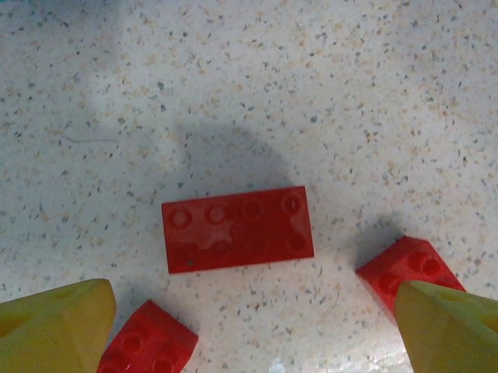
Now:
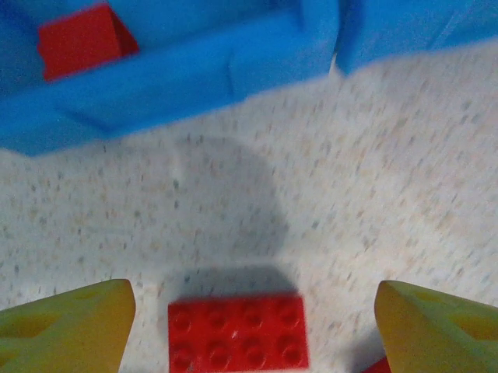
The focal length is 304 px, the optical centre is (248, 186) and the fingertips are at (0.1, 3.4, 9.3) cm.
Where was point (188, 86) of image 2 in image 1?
out of view
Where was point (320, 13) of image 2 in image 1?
out of view
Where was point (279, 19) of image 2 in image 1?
out of view
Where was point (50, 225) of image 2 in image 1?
[27, 138]
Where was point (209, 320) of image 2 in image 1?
[207, 217]
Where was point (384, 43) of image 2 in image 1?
out of view
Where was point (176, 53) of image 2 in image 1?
out of view
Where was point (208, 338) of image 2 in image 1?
[207, 234]
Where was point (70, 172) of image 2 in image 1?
[42, 80]
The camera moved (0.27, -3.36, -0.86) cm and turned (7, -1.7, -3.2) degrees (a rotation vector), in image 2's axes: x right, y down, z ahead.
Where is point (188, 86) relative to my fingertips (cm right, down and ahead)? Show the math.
Match in image 1: out of view, so can't triangulate
Estimated depth: about 13.5 cm
Right of the camera = (x - centre x) * depth / focal length = (188 - 248) * 13.5 / 304 = -2.7 cm
Down from the camera = (y - centre y) * depth / focal length = (86 - 186) * 13.5 / 304 = -4.4 cm
From the fingertips = (right, down, depth) - fingertips = (-2.7, -4.4, 13.5) - (0.1, 3.4, 9.3) = (-2.8, -7.8, 4.2) cm
Would closing now pinch that exact spot? no
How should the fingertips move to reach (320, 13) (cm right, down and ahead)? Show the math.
Match in image 1: out of view, so can't triangulate
Estimated depth: about 11.4 cm
Right of the camera = (x - centre x) * depth / focal length = (320 - 248) * 11.4 / 304 = 2.7 cm
Down from the camera = (y - centre y) * depth / focal length = (13 - 186) * 11.4 / 304 = -6.5 cm
From the fingertips = (right, down, depth) - fingertips = (2.7, -6.5, 11.4) - (0.1, 3.4, 9.3) = (2.6, -9.9, 2.1) cm
Would closing now pinch that exact spot? no
